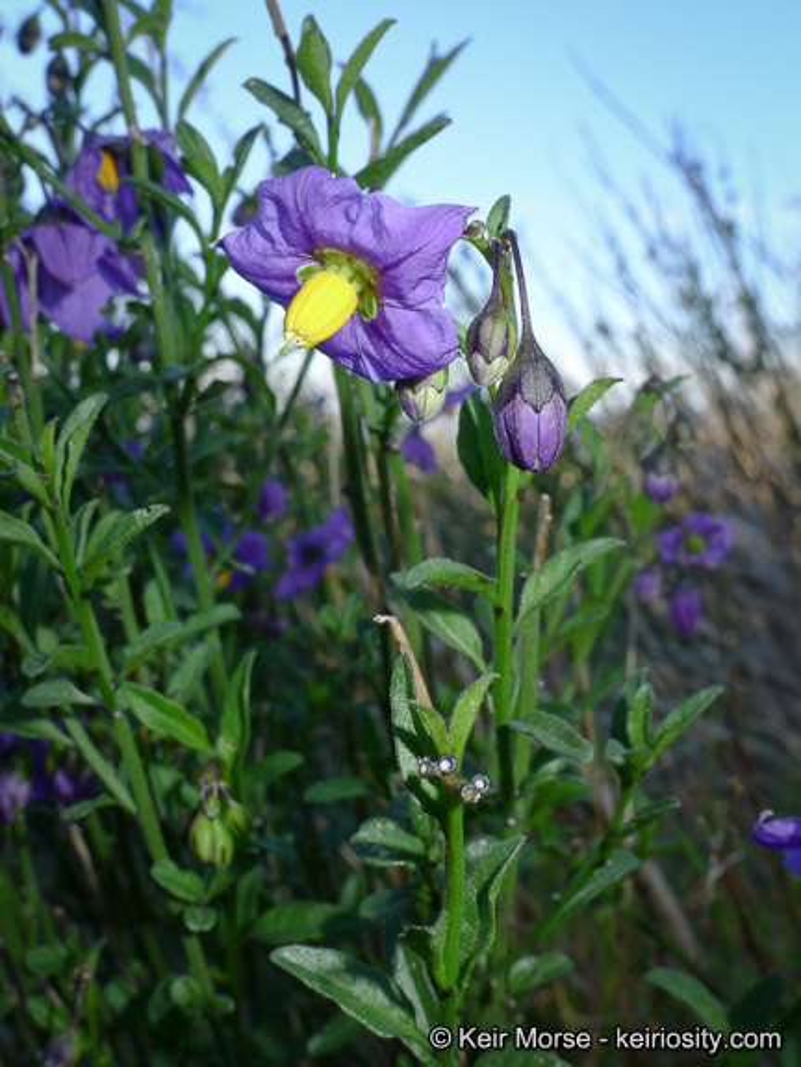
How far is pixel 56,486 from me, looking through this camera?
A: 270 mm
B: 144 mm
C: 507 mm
B: 144 mm
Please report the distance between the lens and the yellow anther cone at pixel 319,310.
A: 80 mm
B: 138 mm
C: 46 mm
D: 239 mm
B: 138 mm
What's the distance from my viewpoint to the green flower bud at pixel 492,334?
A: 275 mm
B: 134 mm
B: 134 mm
